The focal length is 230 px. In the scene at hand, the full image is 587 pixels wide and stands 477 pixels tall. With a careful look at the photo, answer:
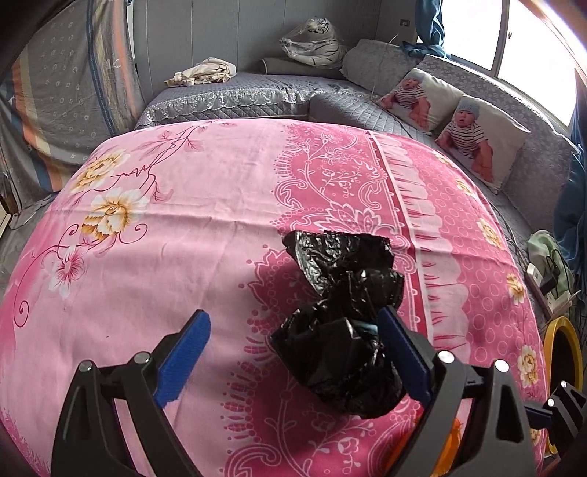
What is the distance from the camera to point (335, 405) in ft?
0.32

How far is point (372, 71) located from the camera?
1.24 meters

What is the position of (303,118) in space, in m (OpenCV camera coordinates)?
(0.054, -0.735, 1.114)

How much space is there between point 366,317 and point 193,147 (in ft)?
0.94

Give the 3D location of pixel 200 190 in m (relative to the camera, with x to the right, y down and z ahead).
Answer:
(-0.094, -0.059, 0.209)

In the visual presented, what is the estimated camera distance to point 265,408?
109 mm

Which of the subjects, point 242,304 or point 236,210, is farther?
point 236,210

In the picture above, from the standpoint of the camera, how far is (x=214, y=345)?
5.07 inches

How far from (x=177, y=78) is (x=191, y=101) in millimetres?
498

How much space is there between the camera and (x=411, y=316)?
0.15 metres

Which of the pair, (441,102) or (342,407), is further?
(441,102)

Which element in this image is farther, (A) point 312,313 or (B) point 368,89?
(B) point 368,89

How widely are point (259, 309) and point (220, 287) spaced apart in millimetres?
33

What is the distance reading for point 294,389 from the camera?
0.12m

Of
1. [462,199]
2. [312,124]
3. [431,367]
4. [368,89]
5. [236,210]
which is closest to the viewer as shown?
[431,367]

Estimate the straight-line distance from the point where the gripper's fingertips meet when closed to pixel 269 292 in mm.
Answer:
28

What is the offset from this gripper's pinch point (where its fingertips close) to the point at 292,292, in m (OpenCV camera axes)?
(-0.001, -0.006, 0.024)

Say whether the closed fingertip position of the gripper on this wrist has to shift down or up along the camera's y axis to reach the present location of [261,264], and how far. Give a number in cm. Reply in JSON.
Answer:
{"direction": "up", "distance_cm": 2.4}

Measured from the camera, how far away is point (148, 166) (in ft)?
0.78

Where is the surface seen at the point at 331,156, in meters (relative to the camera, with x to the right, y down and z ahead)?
(0.047, -0.117, 0.261)

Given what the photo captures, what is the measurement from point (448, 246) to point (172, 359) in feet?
0.77

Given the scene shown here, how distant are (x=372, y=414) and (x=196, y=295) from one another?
133 millimetres

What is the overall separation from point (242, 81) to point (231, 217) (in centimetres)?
145.7

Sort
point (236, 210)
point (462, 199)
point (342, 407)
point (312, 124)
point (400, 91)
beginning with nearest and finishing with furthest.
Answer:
point (342, 407) → point (236, 210) → point (462, 199) → point (312, 124) → point (400, 91)

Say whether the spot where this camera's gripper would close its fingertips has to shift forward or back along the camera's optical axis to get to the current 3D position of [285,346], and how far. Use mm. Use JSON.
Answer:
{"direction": "back", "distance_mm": 22}

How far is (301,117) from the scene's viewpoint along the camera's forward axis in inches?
43.71

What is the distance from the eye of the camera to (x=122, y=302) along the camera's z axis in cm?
13.3
